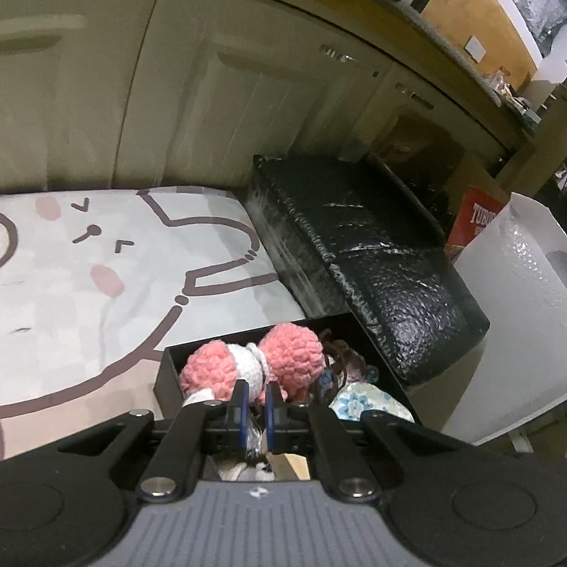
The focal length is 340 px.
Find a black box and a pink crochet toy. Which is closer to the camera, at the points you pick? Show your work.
Black box: at (344, 326), depth ≈ 33.6 cm
Pink crochet toy: at (289, 356), depth ≈ 24.2 cm
Depths: 24.2 < 33.6
Closer to the camera: pink crochet toy
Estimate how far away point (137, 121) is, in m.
0.342
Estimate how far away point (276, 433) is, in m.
0.095
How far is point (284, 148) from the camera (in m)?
0.472
